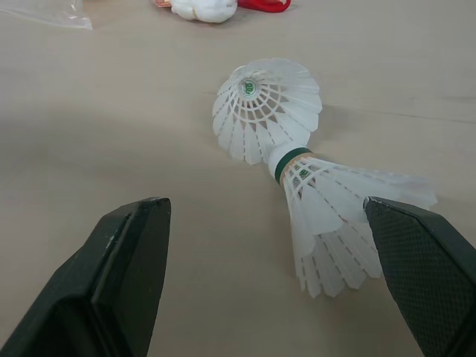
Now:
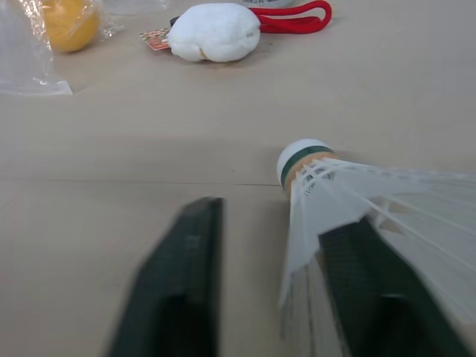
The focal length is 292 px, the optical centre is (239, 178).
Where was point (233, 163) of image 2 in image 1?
[203, 83]
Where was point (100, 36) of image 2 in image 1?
out of view
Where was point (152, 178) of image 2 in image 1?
[151, 86]
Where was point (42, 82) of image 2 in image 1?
[70, 16]
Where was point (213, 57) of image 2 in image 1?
[201, 17]
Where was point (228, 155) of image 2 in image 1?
[201, 79]
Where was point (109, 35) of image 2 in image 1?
out of view
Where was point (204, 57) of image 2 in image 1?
[195, 17]
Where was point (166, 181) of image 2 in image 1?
[160, 88]
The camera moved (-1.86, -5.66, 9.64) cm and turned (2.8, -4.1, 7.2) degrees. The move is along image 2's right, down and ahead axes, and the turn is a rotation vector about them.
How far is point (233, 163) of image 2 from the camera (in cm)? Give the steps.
Same point in image 1: (203, 83)
Lens distortion: small
Corrected for the turn = (203, 83) rotated by (-2.8, 4.1, -7.2) degrees = (214, 103)
Shift in y = 103 - 163 = -60 px
Pixels from centre = 103 - 178 = -75 px
Depth = (focal length × move down - pixels from centre × move ahead) / shift = (292 × (-5.66) - (-75) × 9.64) / (-60) = (-1652.72 - (-723)) / (-60) = -929.72 / (-60) = 15.5 cm
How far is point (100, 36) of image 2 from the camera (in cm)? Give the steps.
Same point in image 1: out of view, so can't triangulate
Estimated depth ≈ 28.9 cm
